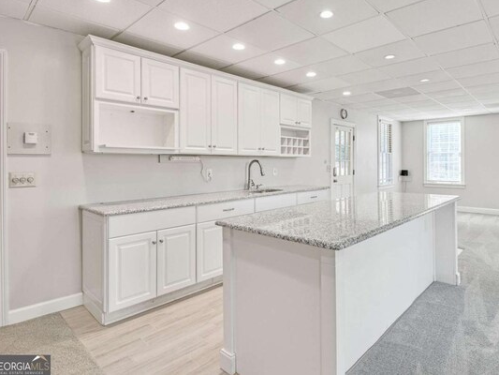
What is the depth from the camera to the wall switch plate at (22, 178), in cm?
252.9
